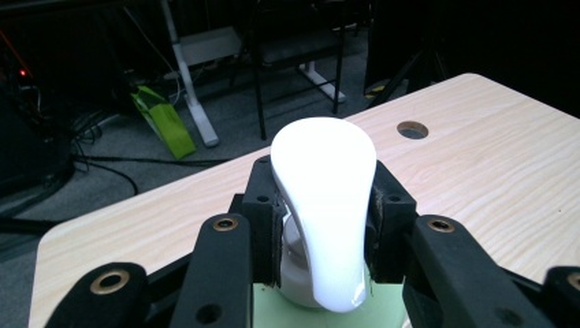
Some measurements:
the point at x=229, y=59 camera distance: 197 cm
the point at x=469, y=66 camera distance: 129 cm
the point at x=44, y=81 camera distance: 156 cm
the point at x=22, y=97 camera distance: 136 cm
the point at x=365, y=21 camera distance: 235 cm
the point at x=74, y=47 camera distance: 132 cm
